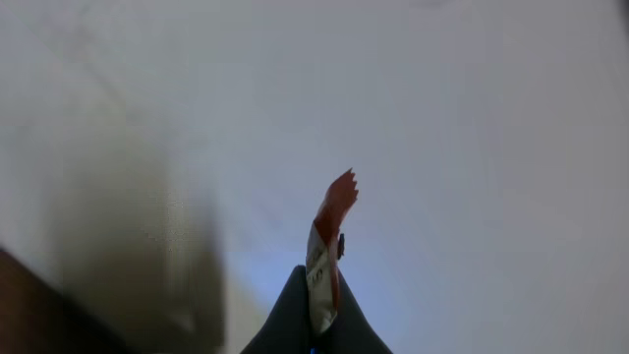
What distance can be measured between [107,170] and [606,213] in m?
0.37

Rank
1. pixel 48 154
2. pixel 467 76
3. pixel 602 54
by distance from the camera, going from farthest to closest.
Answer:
pixel 602 54, pixel 467 76, pixel 48 154

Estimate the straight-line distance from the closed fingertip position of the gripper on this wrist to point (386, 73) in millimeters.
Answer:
156

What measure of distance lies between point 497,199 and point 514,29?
125mm

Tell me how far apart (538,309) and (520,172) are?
11.1 centimetres

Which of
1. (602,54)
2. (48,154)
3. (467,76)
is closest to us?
(48,154)

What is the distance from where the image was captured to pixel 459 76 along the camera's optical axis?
221mm

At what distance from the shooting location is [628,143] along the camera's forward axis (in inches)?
10.05

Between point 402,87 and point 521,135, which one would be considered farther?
point 521,135

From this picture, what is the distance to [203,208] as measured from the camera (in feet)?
0.66

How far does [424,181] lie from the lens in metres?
0.22

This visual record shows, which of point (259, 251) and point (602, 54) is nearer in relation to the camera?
point (259, 251)

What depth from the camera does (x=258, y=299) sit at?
0.22m

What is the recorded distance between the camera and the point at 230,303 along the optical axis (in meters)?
0.22

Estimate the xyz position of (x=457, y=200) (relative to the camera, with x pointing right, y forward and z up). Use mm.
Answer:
(105, 228, -17)

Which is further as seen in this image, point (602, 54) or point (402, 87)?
point (602, 54)

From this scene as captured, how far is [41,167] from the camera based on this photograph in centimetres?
18.7

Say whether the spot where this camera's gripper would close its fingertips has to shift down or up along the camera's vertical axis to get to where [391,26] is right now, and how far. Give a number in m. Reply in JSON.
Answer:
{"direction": "up", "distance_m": 0.130}

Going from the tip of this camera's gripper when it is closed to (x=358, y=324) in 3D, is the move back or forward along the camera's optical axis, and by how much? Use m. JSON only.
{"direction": "back", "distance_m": 0.032}

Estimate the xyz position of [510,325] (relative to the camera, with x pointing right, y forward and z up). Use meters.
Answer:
(0.156, 0.247, -0.118)

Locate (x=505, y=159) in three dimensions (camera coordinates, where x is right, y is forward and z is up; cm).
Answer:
(14.2, 23.2, 1.2)

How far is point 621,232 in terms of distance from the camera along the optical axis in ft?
0.85

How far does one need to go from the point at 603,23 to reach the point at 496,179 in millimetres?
148

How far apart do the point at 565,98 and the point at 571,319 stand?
0.586 ft

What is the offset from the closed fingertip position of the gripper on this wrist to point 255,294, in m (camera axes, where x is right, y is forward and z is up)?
(-0.039, 0.126, -0.047)

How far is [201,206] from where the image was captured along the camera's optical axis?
0.659ft

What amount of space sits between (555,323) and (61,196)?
1.212 ft
